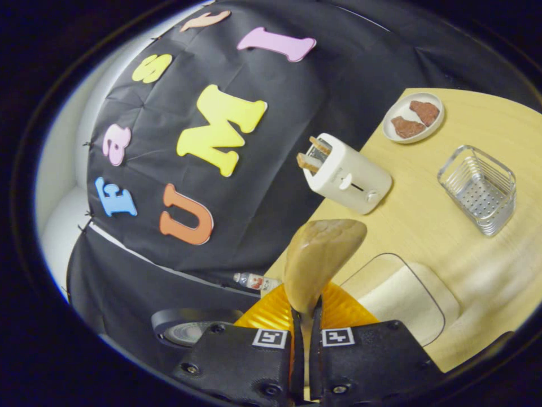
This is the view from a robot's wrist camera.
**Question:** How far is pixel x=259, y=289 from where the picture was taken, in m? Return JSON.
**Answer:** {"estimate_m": 0.602}

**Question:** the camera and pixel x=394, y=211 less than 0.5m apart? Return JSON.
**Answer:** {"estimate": true}

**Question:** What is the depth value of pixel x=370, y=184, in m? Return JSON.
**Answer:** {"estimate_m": 0.334}

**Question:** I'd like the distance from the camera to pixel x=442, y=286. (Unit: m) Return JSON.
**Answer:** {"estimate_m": 0.150}

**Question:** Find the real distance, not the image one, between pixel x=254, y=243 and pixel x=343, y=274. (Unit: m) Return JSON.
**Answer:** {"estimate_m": 0.534}

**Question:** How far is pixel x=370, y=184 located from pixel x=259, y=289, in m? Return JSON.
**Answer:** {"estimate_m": 0.548}

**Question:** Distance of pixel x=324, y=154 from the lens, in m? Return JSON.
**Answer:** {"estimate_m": 0.407}

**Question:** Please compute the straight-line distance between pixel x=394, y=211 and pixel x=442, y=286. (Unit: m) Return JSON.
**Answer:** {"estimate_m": 0.215}

